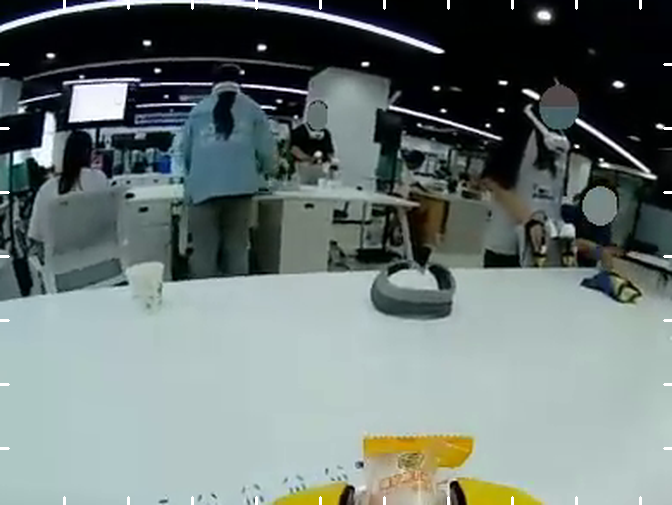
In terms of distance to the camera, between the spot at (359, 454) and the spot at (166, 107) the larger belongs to the spot at (166, 107).
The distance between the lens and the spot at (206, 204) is 184 cm.
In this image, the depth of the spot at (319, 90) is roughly 533 cm.
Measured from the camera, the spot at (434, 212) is 448 cm away.
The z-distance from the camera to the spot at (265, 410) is 39 cm.
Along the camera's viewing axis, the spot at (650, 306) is 97 cm out.
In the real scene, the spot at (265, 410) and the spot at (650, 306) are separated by 137 cm, point to point.
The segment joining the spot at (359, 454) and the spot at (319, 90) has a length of 572 cm.
